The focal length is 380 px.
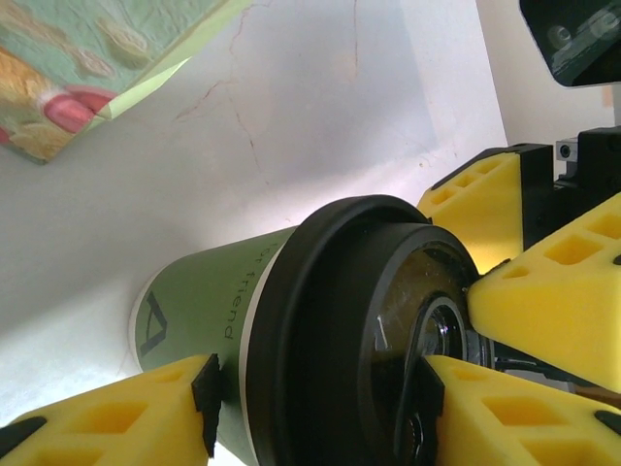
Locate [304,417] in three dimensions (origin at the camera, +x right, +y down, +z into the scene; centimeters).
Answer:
(-0.1, 3.8, 7.8)

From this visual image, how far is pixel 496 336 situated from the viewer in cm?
10.6

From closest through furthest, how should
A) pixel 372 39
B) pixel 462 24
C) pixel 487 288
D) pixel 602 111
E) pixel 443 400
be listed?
pixel 443 400 → pixel 487 288 → pixel 372 39 → pixel 462 24 → pixel 602 111

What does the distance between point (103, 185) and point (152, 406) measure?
0.375ft

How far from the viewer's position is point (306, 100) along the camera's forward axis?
0.802 feet

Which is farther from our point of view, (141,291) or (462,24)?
(462,24)

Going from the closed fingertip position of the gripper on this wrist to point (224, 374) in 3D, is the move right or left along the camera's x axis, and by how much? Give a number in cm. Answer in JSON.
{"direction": "left", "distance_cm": 2.2}

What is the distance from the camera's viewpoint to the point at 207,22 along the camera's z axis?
0.065m

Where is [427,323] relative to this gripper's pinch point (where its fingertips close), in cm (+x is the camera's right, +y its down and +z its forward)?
(2.8, -1.2, 0.2)

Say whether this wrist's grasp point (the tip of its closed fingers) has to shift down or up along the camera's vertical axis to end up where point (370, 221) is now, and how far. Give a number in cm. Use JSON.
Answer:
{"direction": "up", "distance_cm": 3.8}

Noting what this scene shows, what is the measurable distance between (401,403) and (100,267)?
12.5 cm

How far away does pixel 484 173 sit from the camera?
169 mm

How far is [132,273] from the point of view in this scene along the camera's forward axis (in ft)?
0.523

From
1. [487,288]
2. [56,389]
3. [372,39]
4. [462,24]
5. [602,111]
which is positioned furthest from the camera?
[602,111]

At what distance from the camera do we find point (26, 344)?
13.2 centimetres

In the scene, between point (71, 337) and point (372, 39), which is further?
point (372, 39)

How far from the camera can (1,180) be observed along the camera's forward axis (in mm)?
130

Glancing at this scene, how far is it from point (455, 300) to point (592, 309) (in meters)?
0.031

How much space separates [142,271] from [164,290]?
0.028 m

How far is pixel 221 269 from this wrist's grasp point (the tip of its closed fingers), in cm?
4.3

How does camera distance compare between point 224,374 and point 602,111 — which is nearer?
point 224,374

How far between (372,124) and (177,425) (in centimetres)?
26.8

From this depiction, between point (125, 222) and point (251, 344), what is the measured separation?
0.105 meters

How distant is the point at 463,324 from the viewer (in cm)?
10.9

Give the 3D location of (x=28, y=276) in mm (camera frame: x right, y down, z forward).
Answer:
(-100, 15, 134)

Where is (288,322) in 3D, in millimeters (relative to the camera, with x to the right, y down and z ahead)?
(-5, 18, 77)

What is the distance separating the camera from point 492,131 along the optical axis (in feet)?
1.630
